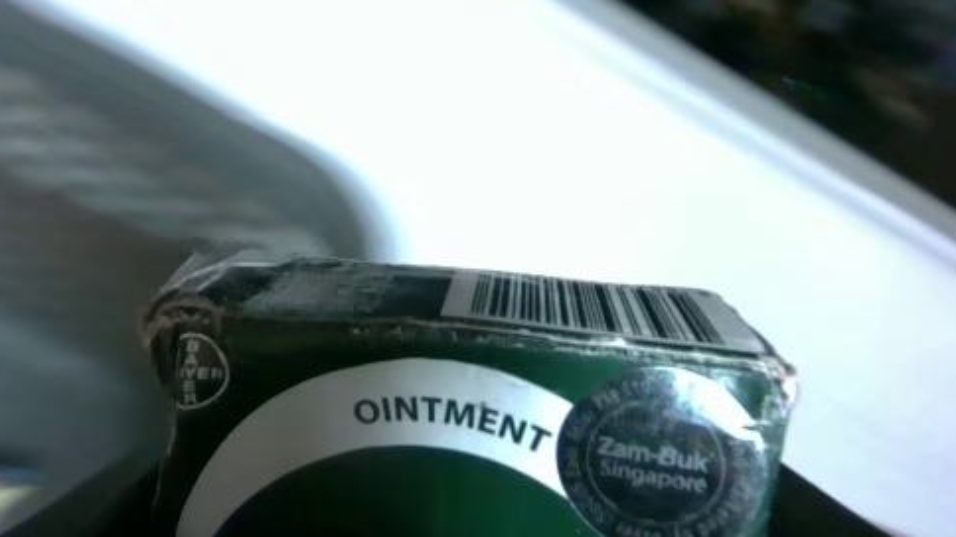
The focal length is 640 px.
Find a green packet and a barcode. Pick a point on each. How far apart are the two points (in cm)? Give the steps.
Green packet: at (443, 417), depth ≈ 6.3 cm
Barcode: at (654, 312), depth ≈ 7.1 cm
Offset across the image ≈ 2.5 cm
Depth offset = 7.1 - 6.3 = 0.8 cm
Total distance = √(offset across the image² + depth offset²) = √(2.5² + 0.8²) = 2.6 cm
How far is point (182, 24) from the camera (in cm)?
45.7
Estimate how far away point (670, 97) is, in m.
0.460
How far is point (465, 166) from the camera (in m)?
0.518
